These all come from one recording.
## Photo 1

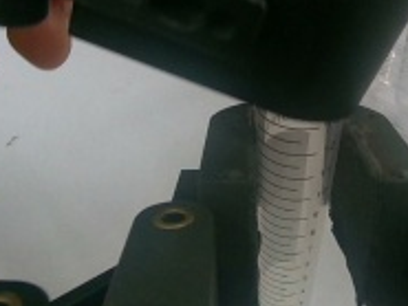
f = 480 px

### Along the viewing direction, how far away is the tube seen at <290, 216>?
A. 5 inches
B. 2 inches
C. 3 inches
C

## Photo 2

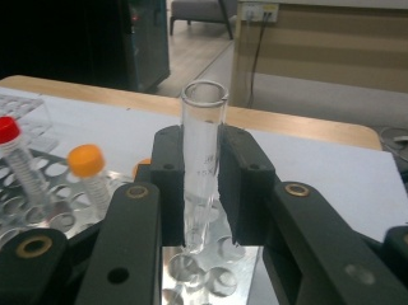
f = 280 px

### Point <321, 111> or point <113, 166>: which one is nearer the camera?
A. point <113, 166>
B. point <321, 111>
A

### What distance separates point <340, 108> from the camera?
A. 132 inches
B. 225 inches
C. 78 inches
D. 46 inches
C

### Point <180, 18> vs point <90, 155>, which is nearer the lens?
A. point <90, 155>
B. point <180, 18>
A

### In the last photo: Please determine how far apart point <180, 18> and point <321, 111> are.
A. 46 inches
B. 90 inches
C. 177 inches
B

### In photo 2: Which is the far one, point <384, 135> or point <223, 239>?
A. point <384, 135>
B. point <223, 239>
A

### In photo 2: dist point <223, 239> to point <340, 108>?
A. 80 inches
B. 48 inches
A

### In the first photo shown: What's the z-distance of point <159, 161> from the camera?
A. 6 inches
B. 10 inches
B

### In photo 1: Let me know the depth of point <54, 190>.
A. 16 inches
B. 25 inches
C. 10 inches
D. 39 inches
C

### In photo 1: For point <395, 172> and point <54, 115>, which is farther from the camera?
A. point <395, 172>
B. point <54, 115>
B

